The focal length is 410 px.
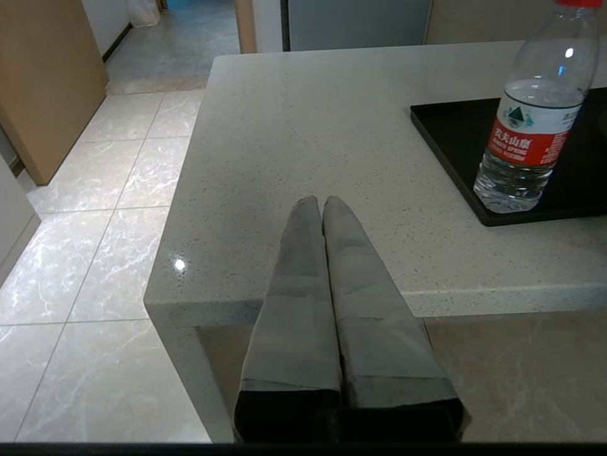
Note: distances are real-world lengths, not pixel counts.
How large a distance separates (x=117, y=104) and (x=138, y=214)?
126.4cm

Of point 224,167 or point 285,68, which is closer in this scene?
point 224,167

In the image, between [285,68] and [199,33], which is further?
[199,33]

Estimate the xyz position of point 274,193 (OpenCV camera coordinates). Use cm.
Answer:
(-3.7, -4.3, 50.8)

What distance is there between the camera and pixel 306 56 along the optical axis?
2.741ft

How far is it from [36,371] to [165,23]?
12.112ft

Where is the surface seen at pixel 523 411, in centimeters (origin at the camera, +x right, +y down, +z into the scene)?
(58.3, 48.7, 111.1)

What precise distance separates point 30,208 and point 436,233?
184.0 centimetres

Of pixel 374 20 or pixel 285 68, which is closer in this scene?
pixel 285 68

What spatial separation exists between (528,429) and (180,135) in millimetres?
2121

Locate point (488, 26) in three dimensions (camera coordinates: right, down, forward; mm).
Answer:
(800, -873, 1832)

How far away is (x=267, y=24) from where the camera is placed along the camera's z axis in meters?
2.04

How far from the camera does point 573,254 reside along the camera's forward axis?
422 mm

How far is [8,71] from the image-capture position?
5.748ft

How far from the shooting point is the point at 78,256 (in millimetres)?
1629

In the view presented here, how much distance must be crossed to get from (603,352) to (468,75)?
0.98m

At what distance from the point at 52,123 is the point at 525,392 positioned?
236.1cm

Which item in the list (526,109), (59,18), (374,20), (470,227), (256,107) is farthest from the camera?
(59,18)

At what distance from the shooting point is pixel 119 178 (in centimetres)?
204.2

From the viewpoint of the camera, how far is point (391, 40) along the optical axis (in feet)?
5.86

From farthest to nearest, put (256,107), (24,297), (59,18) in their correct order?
(59,18), (24,297), (256,107)

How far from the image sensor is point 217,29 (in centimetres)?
377.5

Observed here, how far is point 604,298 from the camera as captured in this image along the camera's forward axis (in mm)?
400
